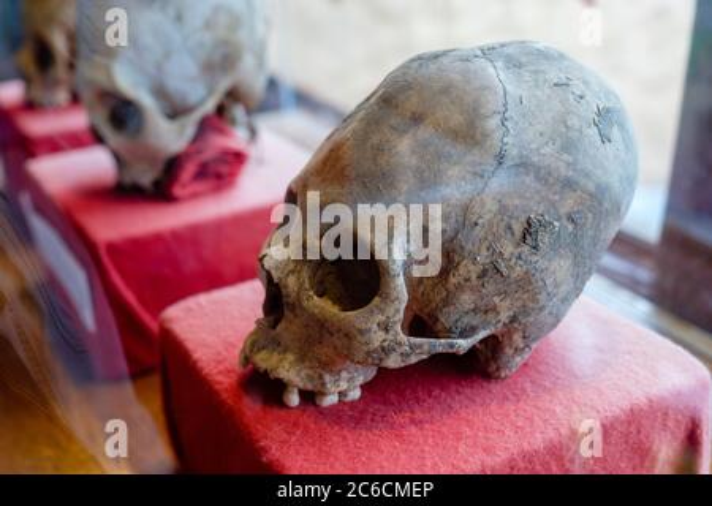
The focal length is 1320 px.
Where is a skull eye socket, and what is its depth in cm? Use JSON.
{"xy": [347, 282], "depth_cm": 70.5}
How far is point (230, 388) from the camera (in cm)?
73.2
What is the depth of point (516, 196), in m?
0.67
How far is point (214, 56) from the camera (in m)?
0.98
